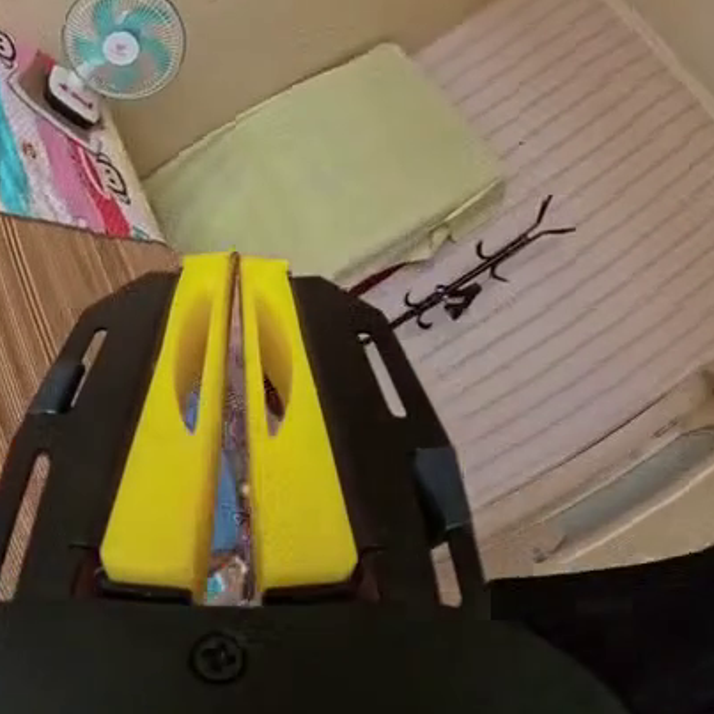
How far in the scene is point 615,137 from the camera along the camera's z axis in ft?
7.461

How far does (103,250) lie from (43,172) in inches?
8.99

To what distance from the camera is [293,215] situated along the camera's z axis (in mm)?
1978

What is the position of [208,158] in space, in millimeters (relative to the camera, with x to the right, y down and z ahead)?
(-633, -862, 1978)

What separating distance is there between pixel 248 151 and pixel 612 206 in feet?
5.824

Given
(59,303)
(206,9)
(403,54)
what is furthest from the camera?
(403,54)

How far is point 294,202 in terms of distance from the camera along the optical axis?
197.9 cm

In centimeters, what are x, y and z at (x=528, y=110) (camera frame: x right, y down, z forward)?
(92.6, -119.5, 229.0)

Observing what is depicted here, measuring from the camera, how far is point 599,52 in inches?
90.06

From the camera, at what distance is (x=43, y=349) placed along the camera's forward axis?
0.673 m

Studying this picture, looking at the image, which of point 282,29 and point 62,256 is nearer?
point 62,256

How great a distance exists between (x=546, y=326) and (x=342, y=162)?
1195 millimetres

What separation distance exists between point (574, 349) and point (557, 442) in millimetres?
423

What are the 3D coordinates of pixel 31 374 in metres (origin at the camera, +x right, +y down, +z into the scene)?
(-0.475, 0.042, 0.632)

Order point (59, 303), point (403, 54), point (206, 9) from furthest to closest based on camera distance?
1. point (403, 54)
2. point (206, 9)
3. point (59, 303)

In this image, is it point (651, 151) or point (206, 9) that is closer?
point (206, 9)

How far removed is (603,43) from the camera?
7.512 ft

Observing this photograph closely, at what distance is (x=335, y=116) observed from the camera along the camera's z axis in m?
2.008

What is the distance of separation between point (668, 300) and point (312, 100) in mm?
1956

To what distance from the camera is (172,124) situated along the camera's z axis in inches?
69.66

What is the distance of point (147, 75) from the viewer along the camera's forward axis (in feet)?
3.577

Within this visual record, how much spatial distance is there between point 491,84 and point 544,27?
1.719 ft
